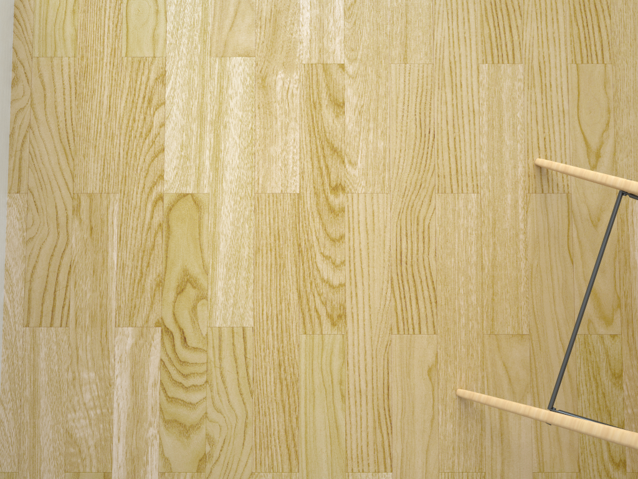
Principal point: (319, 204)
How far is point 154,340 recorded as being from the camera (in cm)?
91

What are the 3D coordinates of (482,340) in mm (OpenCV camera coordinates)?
(270, 225, 912)

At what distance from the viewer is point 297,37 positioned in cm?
94

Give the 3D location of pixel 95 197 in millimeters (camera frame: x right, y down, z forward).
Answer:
(-376, -12, 926)

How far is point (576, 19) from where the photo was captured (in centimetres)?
95

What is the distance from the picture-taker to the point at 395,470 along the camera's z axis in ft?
2.95

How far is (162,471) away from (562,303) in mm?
713

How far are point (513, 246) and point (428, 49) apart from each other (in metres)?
0.36

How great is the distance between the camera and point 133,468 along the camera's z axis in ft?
2.95

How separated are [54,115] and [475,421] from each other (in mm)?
867

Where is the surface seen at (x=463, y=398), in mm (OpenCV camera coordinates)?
(237, 318, 905)

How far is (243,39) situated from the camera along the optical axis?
0.94 meters

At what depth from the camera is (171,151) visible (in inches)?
36.7

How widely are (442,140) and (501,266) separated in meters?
0.23

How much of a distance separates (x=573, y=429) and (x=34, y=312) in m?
0.82

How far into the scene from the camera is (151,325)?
913 mm

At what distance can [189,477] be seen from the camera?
0.90 meters

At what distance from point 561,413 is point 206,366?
1.76ft
